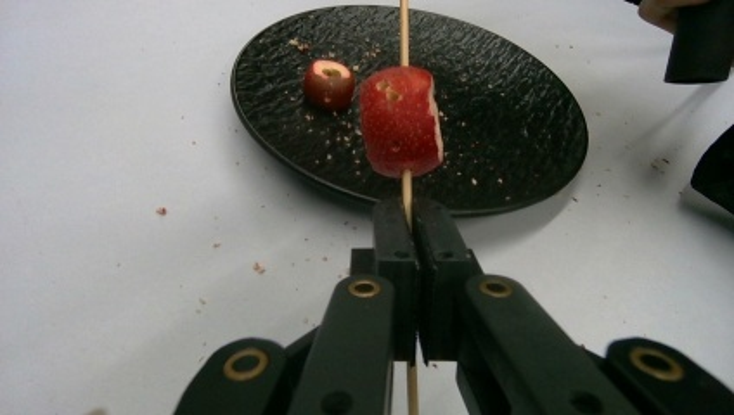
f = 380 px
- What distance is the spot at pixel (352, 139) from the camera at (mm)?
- 202 millimetres
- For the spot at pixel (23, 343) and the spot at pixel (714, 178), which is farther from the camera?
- The spot at pixel (714, 178)
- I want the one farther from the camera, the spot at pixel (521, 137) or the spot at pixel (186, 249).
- The spot at pixel (521, 137)
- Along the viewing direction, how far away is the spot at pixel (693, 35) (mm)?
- 173 millimetres
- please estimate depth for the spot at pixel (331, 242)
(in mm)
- 170 millimetres
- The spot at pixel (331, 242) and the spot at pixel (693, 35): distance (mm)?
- 192 millimetres
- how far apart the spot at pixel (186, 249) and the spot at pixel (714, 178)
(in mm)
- 274 millimetres
